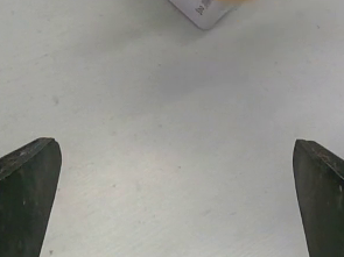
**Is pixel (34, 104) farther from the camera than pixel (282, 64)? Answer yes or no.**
No

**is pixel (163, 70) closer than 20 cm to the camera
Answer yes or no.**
No

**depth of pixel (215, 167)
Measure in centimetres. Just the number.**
40

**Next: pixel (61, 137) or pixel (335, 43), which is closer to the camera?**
pixel (61, 137)

